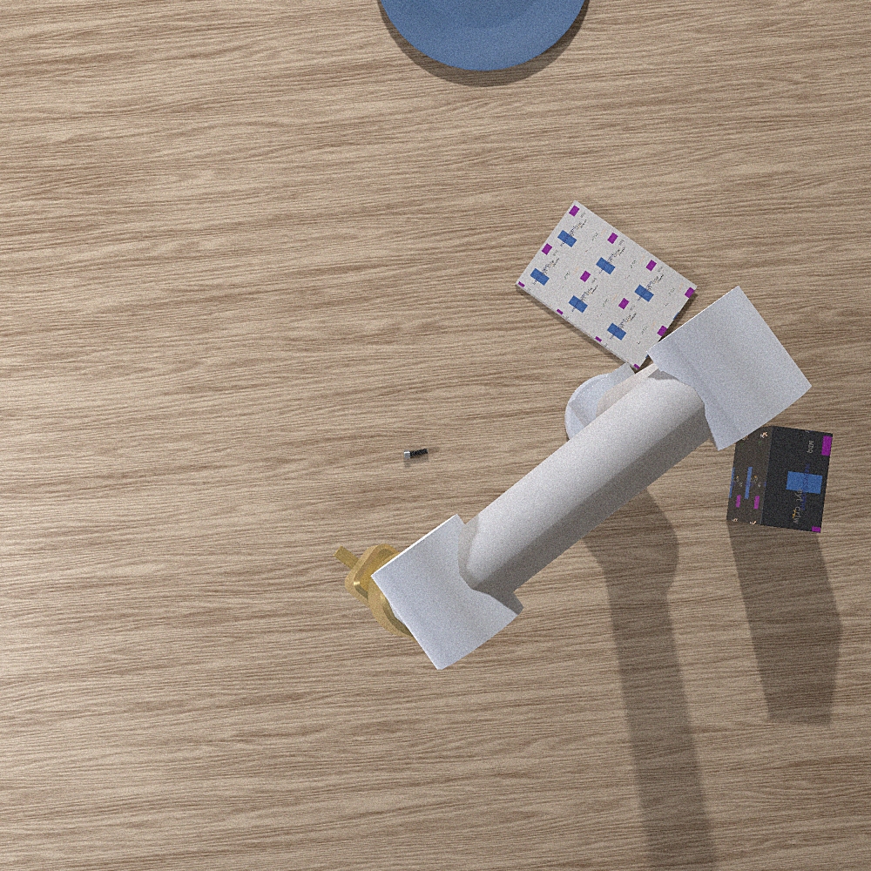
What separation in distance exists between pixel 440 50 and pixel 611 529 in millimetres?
599

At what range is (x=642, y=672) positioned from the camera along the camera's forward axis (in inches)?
64.32

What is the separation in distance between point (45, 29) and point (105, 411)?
1.524 feet

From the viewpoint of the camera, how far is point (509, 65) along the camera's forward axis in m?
1.641

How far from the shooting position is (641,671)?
1634 millimetres

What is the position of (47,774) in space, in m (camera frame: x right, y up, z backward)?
(-0.457, -0.399, -1.639)

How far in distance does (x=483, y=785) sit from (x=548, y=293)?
22.93 inches

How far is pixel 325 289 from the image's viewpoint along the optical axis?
1653mm

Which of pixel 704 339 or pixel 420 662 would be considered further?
pixel 420 662

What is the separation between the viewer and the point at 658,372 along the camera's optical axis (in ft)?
3.217

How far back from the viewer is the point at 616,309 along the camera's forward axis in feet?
5.374

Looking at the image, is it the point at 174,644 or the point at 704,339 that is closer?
the point at 704,339

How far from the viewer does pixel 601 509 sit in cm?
98.9

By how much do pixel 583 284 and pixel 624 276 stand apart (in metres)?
0.049

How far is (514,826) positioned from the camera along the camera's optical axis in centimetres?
163.0

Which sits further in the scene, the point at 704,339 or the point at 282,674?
the point at 282,674

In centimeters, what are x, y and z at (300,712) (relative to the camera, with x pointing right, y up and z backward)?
(-15.8, -32.6, -163.7)

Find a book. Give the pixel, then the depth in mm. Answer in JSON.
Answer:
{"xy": [605, 285], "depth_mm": 1639}
